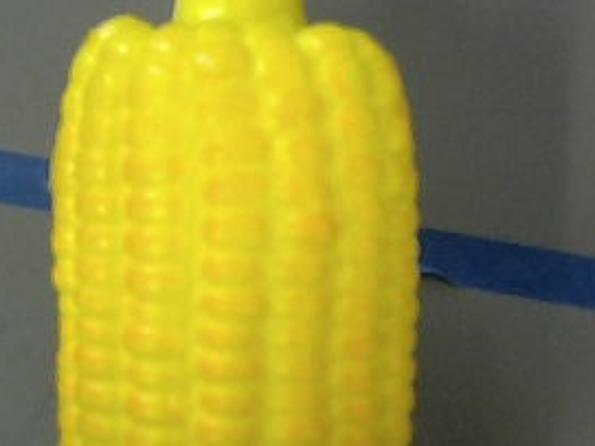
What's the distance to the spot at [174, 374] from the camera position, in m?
0.129 meters
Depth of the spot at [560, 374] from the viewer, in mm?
202 millimeters
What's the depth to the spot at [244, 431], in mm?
128 millimeters
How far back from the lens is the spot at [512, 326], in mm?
200 millimeters
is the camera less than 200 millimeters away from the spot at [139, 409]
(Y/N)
Y
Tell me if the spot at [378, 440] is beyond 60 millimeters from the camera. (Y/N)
Y
